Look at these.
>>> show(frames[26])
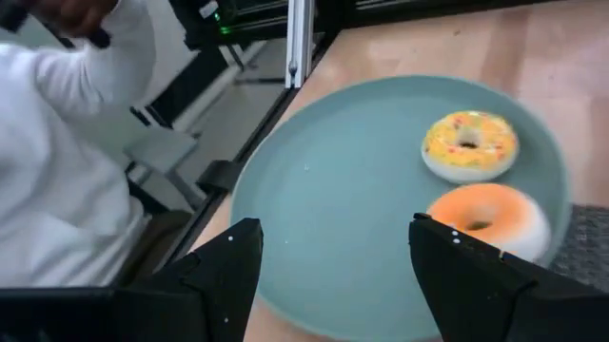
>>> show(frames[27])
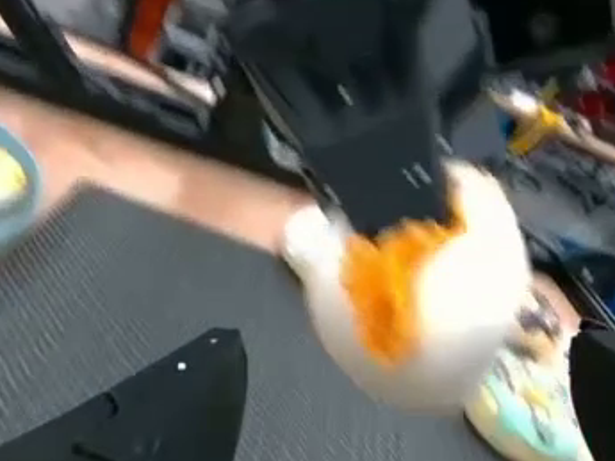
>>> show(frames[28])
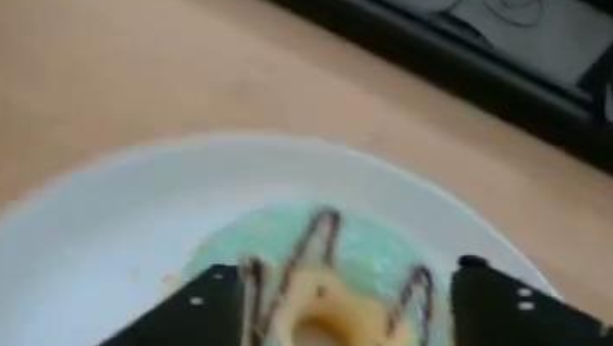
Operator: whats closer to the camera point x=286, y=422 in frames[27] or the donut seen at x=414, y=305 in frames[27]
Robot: the donut seen at x=414, y=305 in frames[27]
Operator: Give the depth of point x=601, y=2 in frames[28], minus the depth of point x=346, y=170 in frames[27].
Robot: 1937 millimeters
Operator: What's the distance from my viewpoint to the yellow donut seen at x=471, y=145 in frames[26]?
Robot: 175 millimeters
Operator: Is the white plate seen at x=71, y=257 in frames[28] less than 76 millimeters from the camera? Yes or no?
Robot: no
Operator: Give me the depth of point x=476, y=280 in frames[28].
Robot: 94 millimeters
